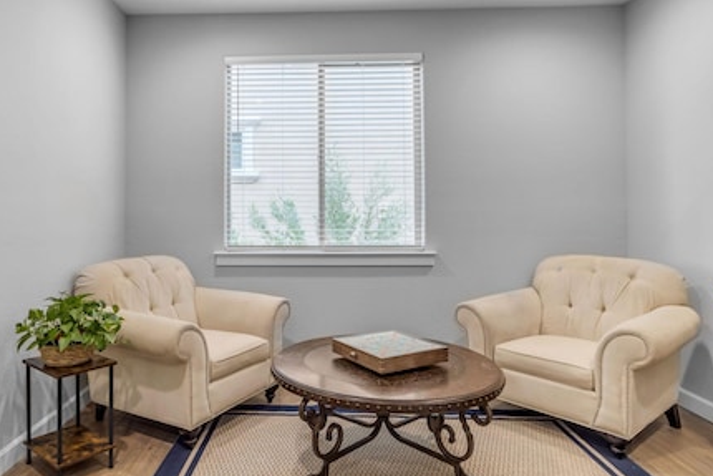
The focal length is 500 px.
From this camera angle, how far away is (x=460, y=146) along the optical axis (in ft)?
12.2

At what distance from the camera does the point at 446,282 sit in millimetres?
3728

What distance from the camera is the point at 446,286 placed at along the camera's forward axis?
12.2 ft

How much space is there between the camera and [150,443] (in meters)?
2.57

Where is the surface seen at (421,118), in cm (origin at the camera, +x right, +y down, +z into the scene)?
(46, -88, 370)

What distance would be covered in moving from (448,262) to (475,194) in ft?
1.72

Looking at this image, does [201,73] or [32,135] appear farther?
[201,73]

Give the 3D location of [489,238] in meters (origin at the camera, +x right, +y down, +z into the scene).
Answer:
(0.93, -0.01, 3.75)

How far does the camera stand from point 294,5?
3450 millimetres

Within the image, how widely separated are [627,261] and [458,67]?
1.69 metres

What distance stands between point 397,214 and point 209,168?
1416mm

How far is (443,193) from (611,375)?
1595mm

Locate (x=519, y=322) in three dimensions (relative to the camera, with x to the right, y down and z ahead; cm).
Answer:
(98, 51, 327)

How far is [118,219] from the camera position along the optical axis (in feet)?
11.3

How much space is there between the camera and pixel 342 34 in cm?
362

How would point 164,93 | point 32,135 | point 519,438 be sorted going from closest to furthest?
point 32,135 → point 519,438 → point 164,93

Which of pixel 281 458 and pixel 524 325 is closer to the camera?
pixel 281 458

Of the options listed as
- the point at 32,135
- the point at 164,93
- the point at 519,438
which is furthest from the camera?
the point at 164,93

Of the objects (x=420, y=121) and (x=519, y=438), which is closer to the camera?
(x=519, y=438)

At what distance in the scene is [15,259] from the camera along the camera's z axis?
222 cm

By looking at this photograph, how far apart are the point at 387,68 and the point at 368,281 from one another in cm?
156

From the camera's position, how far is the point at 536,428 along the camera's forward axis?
2953 mm

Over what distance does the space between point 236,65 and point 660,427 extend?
3473 mm
